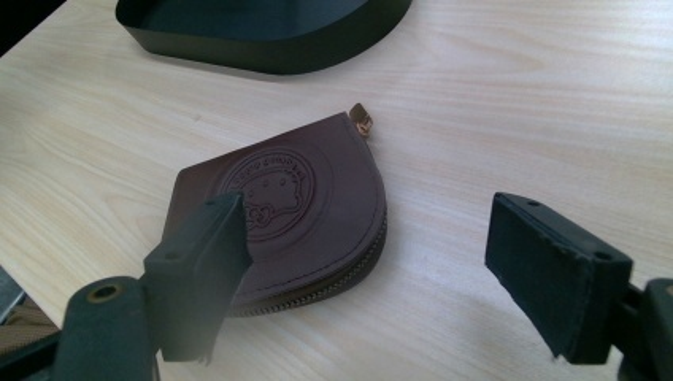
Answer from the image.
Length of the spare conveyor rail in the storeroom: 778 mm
**Question:** Which of the two, the brown embossed leather coin pouch at pixel column 297, row 208 or pixel column 511, row 100, is further from the camera?
**Answer:** pixel column 511, row 100

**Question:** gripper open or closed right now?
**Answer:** The gripper is open.

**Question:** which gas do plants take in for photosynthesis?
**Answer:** Plants take in carbon dioxide for photosynthesis.

**Question:** From where this photo was taken, how far away is pixel column 319, row 148 in mm?
**Answer:** 167 millimeters

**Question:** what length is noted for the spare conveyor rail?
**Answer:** 778 mm

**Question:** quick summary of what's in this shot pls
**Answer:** A brown zipped leather pouch with an embossed design sits on a pale wood-grain surface between two dark gripper jaws, with part of a dark tray-like object behind it.

